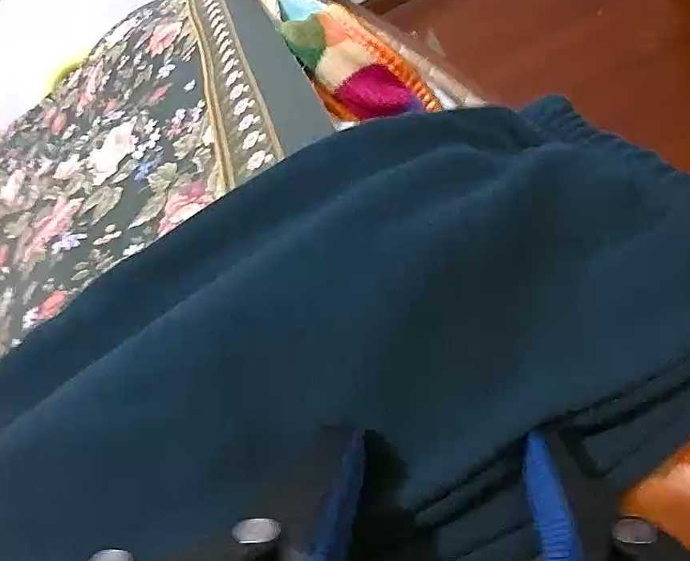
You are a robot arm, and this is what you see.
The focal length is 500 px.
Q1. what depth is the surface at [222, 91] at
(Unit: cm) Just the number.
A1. 29.9

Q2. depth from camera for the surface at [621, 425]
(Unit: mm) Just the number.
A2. 108

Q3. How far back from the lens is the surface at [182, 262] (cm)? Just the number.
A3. 18.6

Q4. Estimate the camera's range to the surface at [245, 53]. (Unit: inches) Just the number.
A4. 11.9

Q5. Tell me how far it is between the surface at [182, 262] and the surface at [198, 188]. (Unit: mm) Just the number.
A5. 88

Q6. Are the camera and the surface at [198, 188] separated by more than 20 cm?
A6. yes

